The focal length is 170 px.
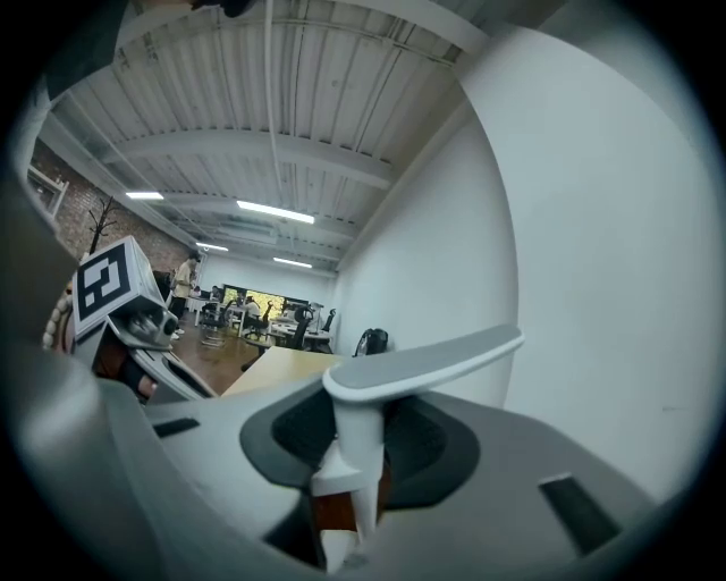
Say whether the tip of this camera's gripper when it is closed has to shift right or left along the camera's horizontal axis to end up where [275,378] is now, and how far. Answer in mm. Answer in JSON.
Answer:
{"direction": "left", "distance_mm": 446}

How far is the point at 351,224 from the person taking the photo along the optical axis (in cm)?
362.8

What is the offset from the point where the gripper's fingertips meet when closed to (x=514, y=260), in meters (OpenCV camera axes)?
(0.629, -0.162, 0.451)

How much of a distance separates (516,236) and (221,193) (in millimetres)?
4632

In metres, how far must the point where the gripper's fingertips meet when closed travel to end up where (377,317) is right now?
1.819

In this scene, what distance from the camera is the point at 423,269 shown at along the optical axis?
1212 mm

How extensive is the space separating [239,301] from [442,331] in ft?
16.556

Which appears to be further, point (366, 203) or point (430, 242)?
point (366, 203)

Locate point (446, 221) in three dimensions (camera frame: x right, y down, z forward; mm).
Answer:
(564, -437, 1036)

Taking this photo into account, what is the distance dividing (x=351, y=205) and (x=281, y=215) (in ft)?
4.075

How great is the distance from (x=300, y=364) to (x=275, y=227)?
4.151 m

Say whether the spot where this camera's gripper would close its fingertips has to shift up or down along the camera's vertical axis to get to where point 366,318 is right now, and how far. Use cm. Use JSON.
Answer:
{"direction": "down", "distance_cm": 35.4}

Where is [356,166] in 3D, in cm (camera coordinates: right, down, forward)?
(-6.0, -140.5, 174.5)

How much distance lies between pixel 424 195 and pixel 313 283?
4.375m

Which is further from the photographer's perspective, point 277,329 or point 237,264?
point 237,264

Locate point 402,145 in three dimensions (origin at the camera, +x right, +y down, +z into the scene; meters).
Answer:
(0.461, -1.620, 1.604)

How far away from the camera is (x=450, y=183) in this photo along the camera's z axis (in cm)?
102.5

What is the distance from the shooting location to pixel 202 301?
398.2 cm

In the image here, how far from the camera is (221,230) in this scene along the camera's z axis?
3886mm

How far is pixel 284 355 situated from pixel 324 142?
7.673 feet

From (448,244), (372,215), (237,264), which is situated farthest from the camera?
(237,264)

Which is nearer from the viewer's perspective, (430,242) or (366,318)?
(430,242)

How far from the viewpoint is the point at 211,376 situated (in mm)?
1827

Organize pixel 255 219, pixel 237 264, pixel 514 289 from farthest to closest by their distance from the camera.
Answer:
1. pixel 237 264
2. pixel 255 219
3. pixel 514 289

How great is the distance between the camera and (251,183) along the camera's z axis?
8.215 feet

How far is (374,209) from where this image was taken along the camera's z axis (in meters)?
2.491

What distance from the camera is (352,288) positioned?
3.426 meters
